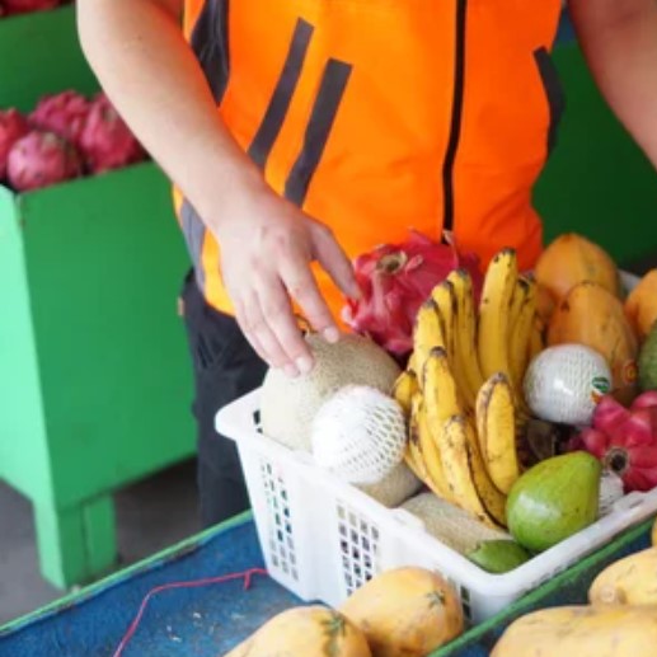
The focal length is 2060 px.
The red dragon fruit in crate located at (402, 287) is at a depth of 75.8 inches.
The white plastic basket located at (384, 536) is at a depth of 69.5 inches.
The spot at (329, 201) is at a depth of 80.8 inches.
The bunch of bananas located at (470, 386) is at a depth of 74.1 inches.
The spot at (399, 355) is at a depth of 75.6 inches.
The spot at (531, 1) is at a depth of 80.9 inches.
